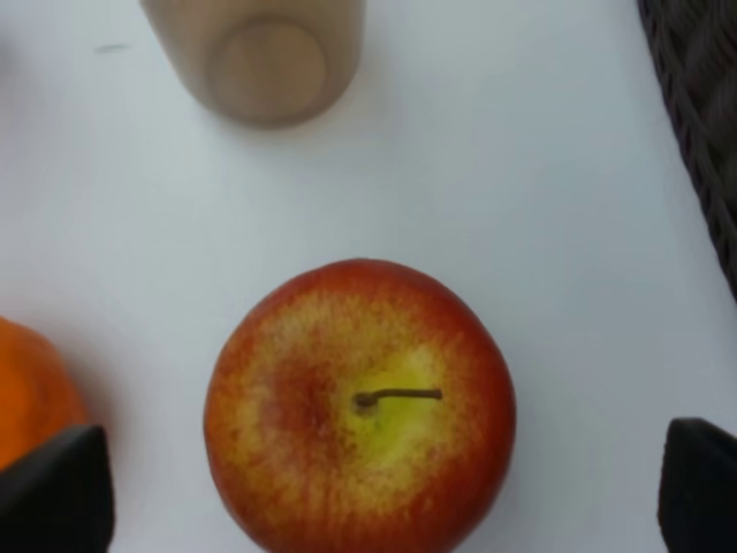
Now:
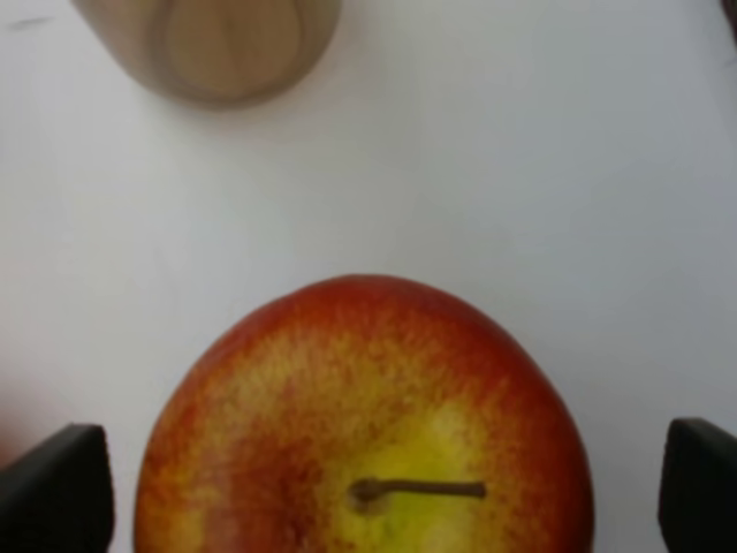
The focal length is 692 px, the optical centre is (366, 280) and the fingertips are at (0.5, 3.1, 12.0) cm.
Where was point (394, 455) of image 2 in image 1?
[383, 378]
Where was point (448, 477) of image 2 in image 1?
[419, 388]
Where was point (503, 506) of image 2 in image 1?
[453, 411]
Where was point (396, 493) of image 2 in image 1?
[385, 398]
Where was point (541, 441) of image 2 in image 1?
[482, 374]
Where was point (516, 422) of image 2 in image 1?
[466, 361]
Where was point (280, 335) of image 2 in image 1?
[312, 294]
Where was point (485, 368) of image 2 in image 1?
[448, 325]
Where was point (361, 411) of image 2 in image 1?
[363, 347]
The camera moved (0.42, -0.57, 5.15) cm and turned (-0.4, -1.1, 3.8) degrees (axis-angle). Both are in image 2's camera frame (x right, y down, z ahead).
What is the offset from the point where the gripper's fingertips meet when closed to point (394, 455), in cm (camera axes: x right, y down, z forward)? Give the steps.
Match in image 1: (383, 378)
Lens distortion: small
Corrected for the turn = (383, 378) rotated by (0.4, 1.1, -3.8) degrees = (403, 371)
Parallax in y = 371 - 455 = -84 px
Pixels from centre = 371 - 280 = 91 px
Depth = (focal length * move down - pixels from centre * move ahead) / parallax = (692 * (-0.57) - 91 * 5.15) / (-84) = (-394.44 - 468.65) / (-84) = -863.09 / (-84) = 10.3 cm
Right of the camera = (x - centre x) * depth / focal length = (394 - 366) * 10.3 / 692 = 0.4 cm
Down from the camera = (y - centre y) * depth / focal length = (455 - 280) * 10.3 / 692 = 2.6 cm
Offset = (right, down, depth) - fingertips = (0.4, 2.6, 10.3) - (0.5, 3.1, 12.0) = (-0.1, -0.5, -1.7) cm
Between the fingers? maybe
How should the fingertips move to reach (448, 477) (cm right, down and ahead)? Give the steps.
Match in image 1: (419, 388)
Lens distortion: small
Corrected for the turn = (419, 388) rotated by (0.4, 1.1, -3.8) degrees = (439, 379)
Parallax in y = 379 - 477 = -98 px
Pixels from centre = 379 - 280 = 99 px
Depth = (focal length * move down - pixels from centre * move ahead) / parallax = (692 * (-0.57) - 99 * 5.15) / (-98) = (-394.44 - 509.85) / (-98) = -904.29 / (-98) = 9.2 cm
Right of the camera = (x - centre x) * depth / focal length = (448 - 366) * 9.2 / 692 = 1.1 cm
Down from the camera = (y - centre y) * depth / focal length = (477 - 280) * 9.2 / 692 = 2.6 cm
Offset = (right, down, depth) - fingertips = (1.1, 2.6, 9.2) - (0.5, 3.1, 12.0) = (0.6, -0.5, -2.8) cm
Between the fingers? maybe
